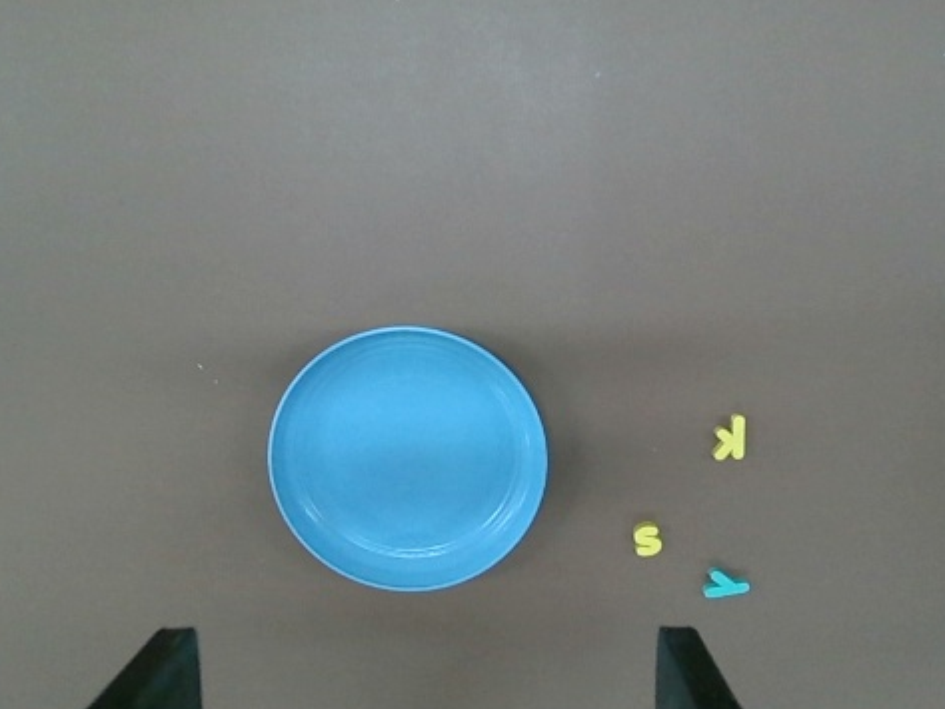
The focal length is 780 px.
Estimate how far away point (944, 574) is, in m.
0.60
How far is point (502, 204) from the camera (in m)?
0.54
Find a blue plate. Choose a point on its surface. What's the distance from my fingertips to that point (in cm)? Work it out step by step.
Where the fingertips would meet: at (431, 644), depth ≈ 16.4 cm
Blue plate: at (408, 458), depth ≈ 56.9 cm
Forward = object depth - fingertip depth = 56.9 - 16.4 = 40.5 cm
Right of the fingertips ≈ -4.2 cm
Down from the fingertips ≈ 1.6 cm
Total distance = √(forward² + right² + down²) = √(40.5² + (-4.2)² + 1.6²) = 40.7 cm
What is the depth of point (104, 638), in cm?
60.5
